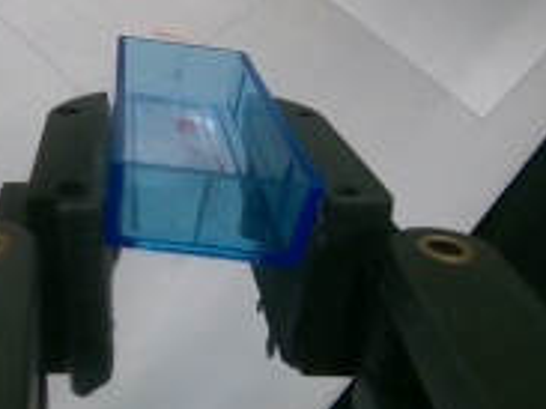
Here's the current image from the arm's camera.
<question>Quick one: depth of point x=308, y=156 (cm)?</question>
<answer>~10.0 centimetres</answer>
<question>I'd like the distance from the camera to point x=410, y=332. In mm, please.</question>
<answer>~80 millimetres</answer>
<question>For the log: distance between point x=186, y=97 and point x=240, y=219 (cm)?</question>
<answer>~5.0 centimetres</answer>
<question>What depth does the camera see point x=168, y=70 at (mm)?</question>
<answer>~135 millimetres</answer>
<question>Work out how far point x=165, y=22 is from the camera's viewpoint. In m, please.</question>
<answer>~0.228 metres</answer>
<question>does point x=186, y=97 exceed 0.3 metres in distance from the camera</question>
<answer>no</answer>
